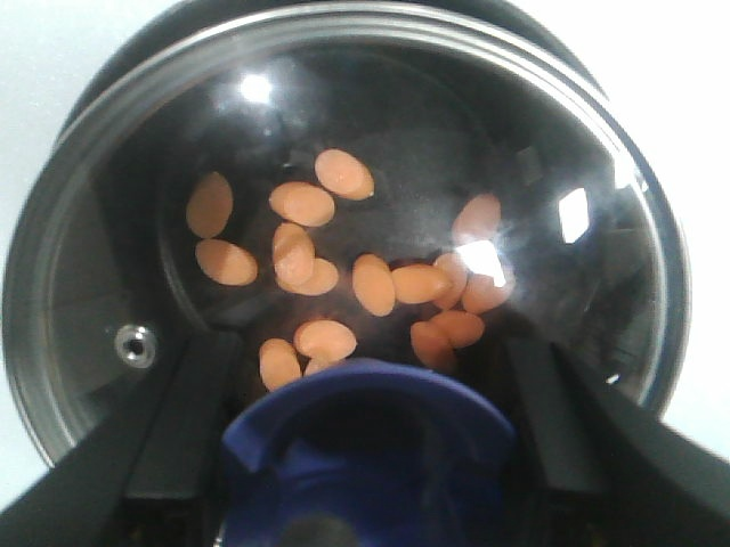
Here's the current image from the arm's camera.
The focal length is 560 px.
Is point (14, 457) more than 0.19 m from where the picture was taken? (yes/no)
Yes
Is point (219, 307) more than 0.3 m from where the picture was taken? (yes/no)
No
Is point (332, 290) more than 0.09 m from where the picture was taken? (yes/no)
Yes
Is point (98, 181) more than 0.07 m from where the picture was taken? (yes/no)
Yes
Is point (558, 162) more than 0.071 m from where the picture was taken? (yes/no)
Yes
